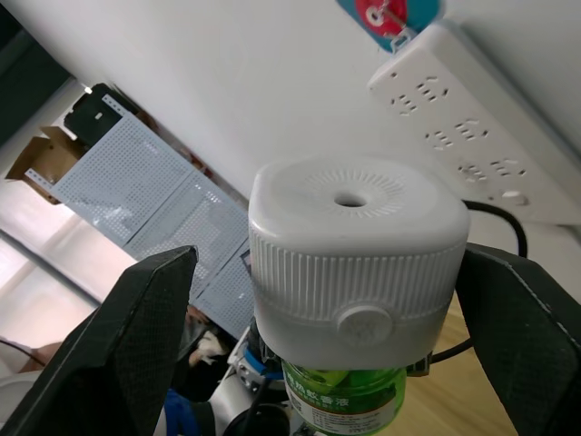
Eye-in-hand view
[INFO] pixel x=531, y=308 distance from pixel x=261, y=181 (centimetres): 6.4
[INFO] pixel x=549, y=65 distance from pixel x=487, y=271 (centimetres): 19.8
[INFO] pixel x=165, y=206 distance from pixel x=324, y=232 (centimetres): 136.5
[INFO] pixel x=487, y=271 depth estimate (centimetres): 8.3
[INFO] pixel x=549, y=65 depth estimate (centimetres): 21.2
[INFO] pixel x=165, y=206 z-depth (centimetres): 134.9
